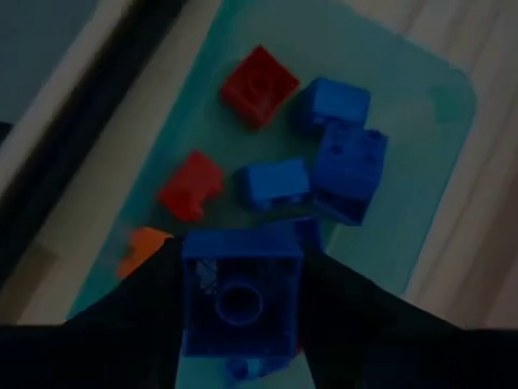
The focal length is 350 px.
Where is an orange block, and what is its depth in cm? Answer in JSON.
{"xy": [148, 238], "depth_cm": 17.0}
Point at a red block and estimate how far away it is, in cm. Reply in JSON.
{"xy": [261, 84], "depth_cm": 19.0}
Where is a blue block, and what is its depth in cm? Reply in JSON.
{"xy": [275, 183], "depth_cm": 17.8}
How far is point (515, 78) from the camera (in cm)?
24.1
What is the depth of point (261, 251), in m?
0.086
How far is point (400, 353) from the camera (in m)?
0.053
